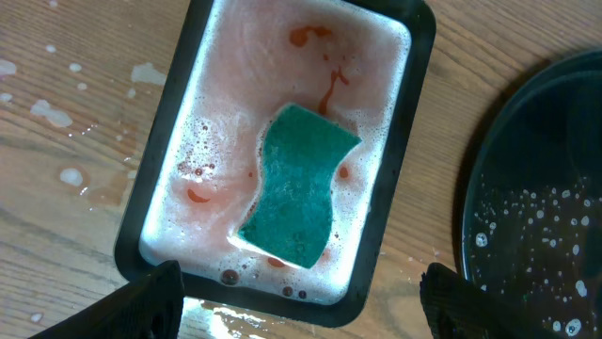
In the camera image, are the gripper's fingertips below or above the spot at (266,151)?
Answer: Below
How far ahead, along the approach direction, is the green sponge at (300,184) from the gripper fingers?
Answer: Approx. 14.4 centimeters
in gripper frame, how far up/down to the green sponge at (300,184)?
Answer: 4.6 centimeters down
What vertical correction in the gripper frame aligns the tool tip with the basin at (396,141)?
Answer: 2.5 centimeters down
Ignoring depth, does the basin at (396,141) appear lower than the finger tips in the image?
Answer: No
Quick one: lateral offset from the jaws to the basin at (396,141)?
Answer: 8.3 centimeters right
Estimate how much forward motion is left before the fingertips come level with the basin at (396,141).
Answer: Approx. 18.4 centimeters
